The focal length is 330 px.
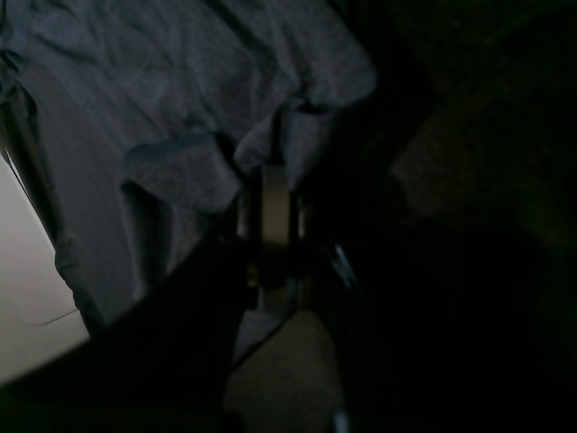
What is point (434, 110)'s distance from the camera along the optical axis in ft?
0.229

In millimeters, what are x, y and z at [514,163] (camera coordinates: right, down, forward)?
(43, -10, 63)

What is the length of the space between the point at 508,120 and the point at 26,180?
0.644 m

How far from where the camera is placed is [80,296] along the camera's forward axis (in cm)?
57.4

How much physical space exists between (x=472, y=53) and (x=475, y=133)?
0.015m

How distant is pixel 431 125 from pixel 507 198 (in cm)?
2.1

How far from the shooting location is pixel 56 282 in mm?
710

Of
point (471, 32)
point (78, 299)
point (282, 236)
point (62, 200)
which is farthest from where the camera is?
point (78, 299)

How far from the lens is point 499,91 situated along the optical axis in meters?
0.061

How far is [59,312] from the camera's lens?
681 mm

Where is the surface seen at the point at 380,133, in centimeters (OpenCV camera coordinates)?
(2.2, -2.0, 7.9)

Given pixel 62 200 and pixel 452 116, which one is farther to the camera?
pixel 62 200

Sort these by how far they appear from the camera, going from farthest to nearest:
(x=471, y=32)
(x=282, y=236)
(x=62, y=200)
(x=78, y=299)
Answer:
(x=78, y=299), (x=62, y=200), (x=282, y=236), (x=471, y=32)

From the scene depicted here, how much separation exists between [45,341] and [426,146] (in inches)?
32.20

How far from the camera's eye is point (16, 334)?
640 mm

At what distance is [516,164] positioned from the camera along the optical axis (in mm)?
63

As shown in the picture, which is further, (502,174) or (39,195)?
(39,195)

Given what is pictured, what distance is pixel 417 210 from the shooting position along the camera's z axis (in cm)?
8.0

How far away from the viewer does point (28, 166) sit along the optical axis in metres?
0.507

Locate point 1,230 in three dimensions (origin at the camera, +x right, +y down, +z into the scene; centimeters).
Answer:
(-65.9, 3.1, 74.0)

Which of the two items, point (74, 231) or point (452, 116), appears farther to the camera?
point (74, 231)

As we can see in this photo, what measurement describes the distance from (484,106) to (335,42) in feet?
0.116

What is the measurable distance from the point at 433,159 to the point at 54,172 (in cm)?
45.2
